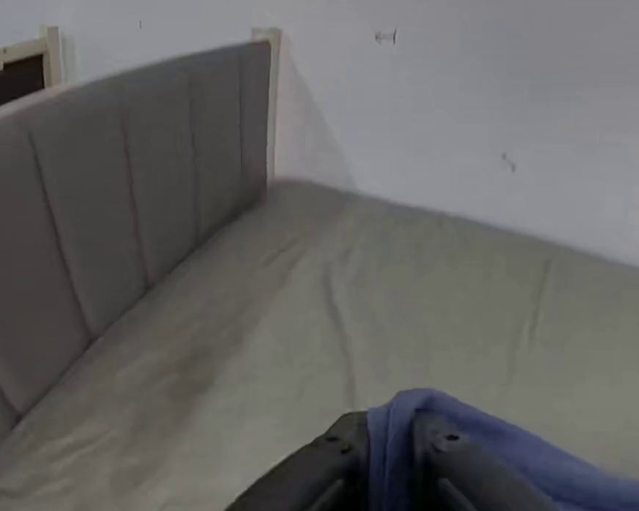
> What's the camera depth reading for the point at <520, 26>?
708 mm.
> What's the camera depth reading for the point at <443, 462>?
80 mm.
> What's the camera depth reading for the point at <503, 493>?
66 mm.
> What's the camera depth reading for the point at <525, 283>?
764 mm.
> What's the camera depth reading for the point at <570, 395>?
532 mm.
